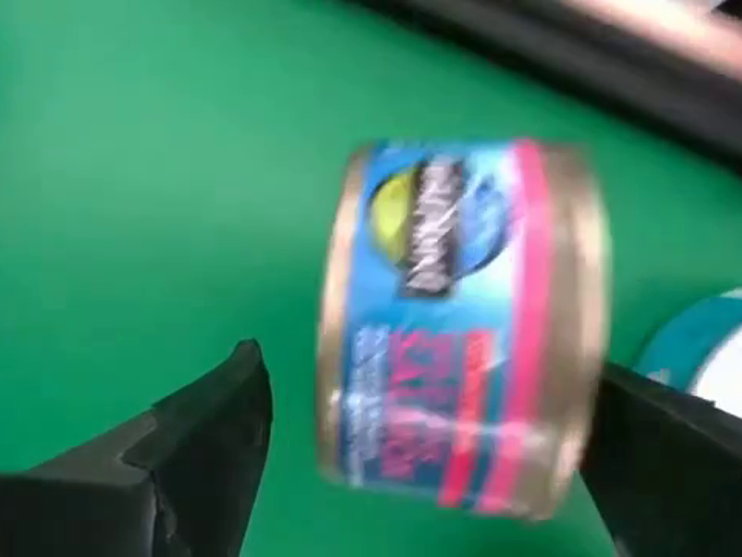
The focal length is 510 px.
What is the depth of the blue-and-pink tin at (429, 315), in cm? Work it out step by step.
Real size: about 4.6 cm
Edge pixels: (322, 302), (606, 339)
Size in pixels = sqrt((606 - 322)^2 + (339 - 302)^2) = 286 px
Distance = focal length * real size / size in pixels = 510 * 4.6 / 286 = 8.2 cm
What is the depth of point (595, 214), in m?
0.082
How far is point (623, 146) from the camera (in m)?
0.159
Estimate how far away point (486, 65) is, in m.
0.159
